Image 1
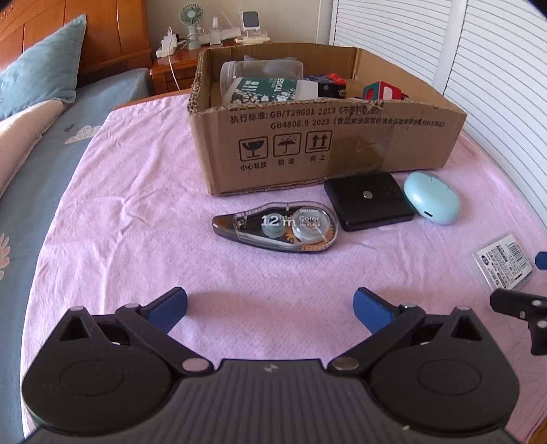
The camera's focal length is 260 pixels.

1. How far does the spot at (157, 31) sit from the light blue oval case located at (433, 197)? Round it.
47in or so.
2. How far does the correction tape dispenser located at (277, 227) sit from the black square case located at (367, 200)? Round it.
Best guess: 3in.
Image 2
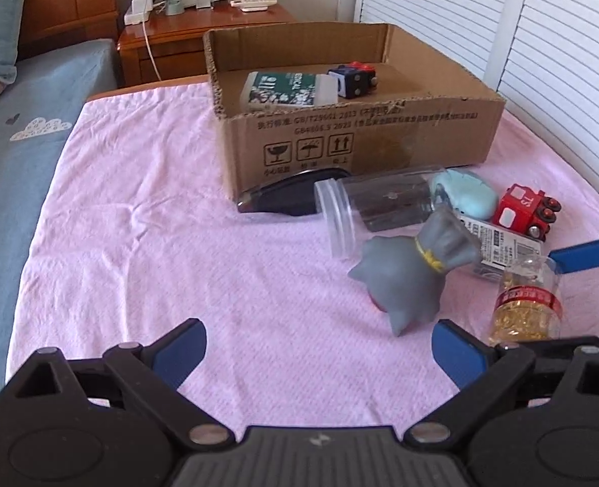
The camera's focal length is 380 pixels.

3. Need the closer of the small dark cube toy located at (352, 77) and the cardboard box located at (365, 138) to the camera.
The cardboard box.
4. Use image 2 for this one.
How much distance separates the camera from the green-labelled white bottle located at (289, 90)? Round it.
Around 12in.
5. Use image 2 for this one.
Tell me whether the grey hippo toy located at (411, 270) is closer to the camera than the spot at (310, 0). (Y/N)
Y
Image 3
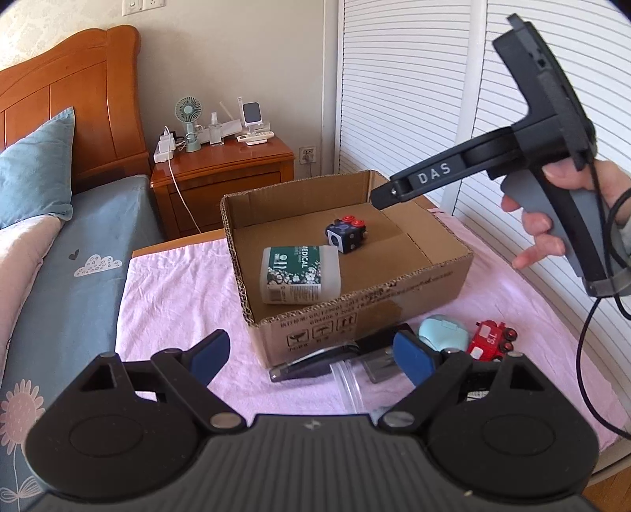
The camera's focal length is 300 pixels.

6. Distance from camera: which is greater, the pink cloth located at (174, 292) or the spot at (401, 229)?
The spot at (401, 229) is further.
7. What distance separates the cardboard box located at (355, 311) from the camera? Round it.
It's roughly 10in from the lens.
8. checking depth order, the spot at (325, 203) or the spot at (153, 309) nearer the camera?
Going with the spot at (153, 309).
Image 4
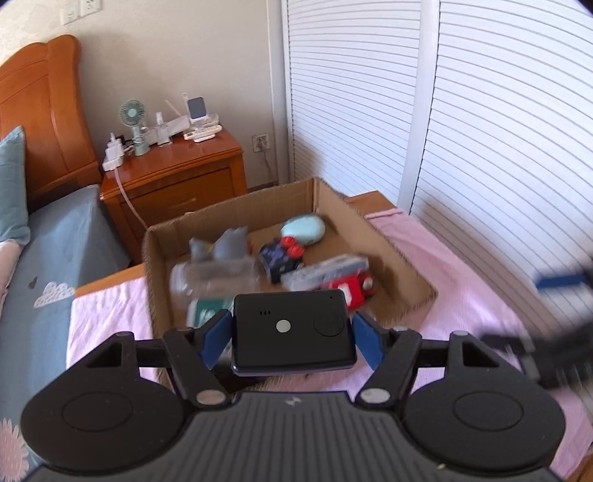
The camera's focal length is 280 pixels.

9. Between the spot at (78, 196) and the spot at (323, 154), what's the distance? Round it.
Roughly 37in in a straight line.
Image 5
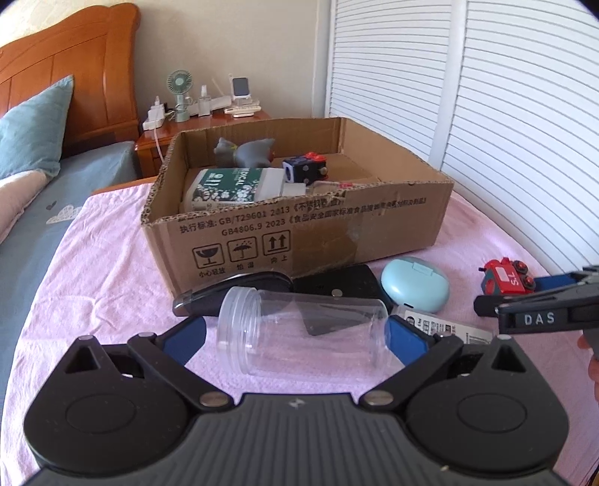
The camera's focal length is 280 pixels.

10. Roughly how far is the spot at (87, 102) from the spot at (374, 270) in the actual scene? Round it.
Straight line: 44in.
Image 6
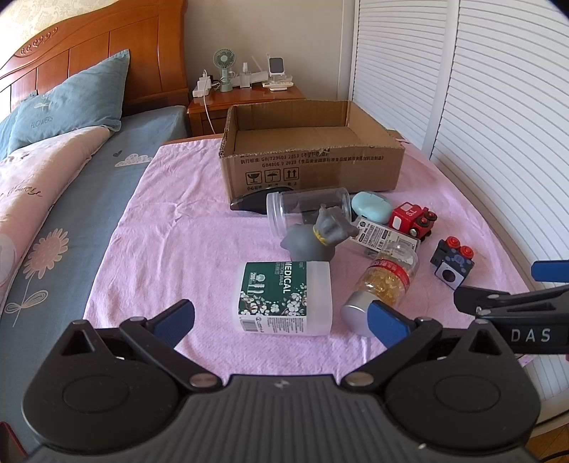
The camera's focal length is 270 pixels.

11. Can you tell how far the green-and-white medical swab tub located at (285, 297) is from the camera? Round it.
Looks like 8in.
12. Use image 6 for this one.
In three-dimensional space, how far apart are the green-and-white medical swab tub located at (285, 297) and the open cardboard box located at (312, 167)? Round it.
About 7in, straight-line.
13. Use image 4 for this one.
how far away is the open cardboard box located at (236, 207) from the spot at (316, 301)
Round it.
Around 10in, point to point.
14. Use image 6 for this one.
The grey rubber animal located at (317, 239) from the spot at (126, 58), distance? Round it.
Around 48in, point to point.
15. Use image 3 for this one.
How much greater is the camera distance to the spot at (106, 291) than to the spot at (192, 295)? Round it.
The spot at (106, 291) sits 5in further back.
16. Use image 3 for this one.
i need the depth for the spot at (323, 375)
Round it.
The spot at (323, 375) sits about 11in away.
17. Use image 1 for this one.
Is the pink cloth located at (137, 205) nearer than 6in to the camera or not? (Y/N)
N
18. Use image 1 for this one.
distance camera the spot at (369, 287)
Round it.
About 6in.
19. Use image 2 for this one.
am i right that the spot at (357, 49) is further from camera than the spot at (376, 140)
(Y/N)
Y
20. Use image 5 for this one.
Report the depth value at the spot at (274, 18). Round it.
Estimated at 35in.
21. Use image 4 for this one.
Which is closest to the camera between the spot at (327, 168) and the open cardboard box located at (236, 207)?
The open cardboard box located at (236, 207) is nearer the lens.
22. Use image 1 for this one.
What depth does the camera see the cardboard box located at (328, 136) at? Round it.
Depth: 7in.
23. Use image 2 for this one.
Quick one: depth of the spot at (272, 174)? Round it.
I'd estimate 11in.
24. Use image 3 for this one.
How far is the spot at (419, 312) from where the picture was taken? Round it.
It's 13in away.
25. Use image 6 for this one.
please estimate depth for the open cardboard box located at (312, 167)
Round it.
13in.
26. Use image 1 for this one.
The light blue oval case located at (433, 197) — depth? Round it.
It's 7in away.
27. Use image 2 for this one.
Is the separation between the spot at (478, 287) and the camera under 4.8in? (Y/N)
N
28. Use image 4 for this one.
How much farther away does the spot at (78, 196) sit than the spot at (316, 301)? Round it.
Estimated 22in.
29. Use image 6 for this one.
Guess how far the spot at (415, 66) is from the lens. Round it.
Close to 26in.
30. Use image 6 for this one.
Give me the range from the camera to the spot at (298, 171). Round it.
13in from the camera.
